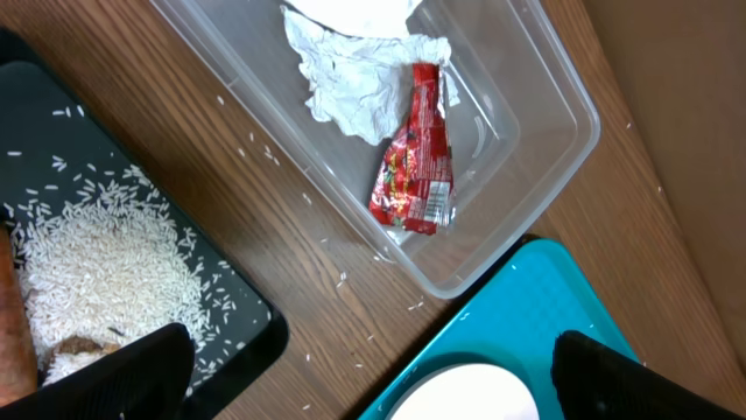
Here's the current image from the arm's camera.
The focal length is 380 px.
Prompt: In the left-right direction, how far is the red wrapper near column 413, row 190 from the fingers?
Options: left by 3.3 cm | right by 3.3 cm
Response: right by 3.3 cm

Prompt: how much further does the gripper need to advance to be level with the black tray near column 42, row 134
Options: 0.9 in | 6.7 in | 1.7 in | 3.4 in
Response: 6.7 in

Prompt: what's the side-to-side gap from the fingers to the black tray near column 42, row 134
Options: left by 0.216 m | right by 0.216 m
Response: left by 0.216 m

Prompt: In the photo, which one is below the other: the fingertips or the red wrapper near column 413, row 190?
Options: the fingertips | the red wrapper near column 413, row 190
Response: the fingertips

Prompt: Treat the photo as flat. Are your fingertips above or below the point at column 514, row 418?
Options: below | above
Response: above

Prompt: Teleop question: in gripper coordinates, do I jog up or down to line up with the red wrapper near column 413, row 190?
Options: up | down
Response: down

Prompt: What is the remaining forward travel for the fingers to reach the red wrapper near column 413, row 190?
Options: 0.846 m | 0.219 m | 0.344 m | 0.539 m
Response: 0.219 m

